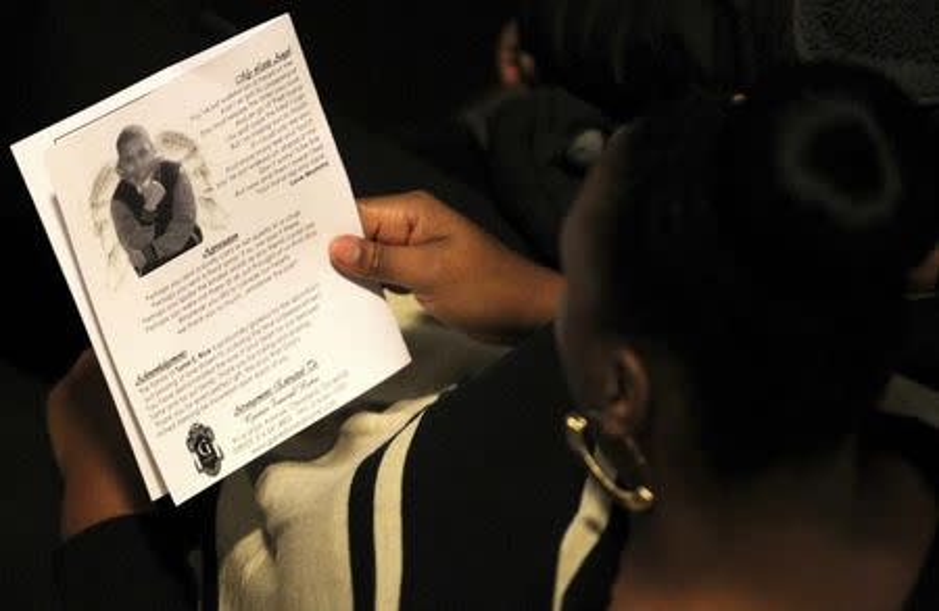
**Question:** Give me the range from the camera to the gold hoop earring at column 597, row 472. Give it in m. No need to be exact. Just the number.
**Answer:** 0.76

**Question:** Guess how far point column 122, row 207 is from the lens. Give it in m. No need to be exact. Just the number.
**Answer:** 0.83

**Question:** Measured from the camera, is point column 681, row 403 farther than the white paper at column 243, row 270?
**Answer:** No.

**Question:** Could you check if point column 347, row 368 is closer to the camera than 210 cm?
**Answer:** Yes.

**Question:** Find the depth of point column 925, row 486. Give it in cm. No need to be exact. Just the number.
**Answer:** 73

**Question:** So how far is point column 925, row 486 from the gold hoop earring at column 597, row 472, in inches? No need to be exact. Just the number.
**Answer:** 5

